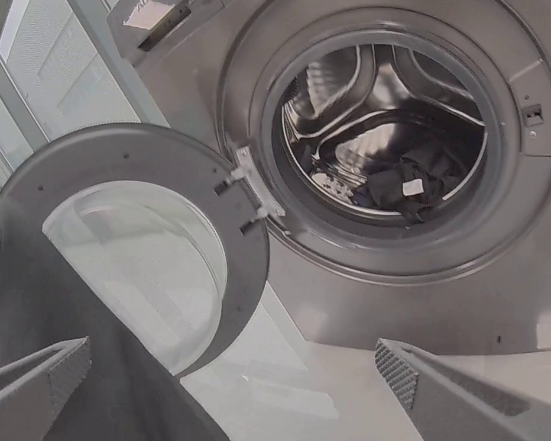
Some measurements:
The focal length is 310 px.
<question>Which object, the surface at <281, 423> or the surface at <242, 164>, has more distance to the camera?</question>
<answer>The surface at <281, 423>.</answer>
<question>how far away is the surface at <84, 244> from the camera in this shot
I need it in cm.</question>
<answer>36.7 centimeters.</answer>
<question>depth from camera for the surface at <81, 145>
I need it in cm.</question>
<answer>34.8 centimeters.</answer>
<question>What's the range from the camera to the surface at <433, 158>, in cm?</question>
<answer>47.7 centimeters.</answer>
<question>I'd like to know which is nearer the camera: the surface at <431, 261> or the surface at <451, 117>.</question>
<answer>The surface at <431, 261>.</answer>
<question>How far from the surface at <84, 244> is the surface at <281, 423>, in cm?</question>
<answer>54.9 centimeters.</answer>
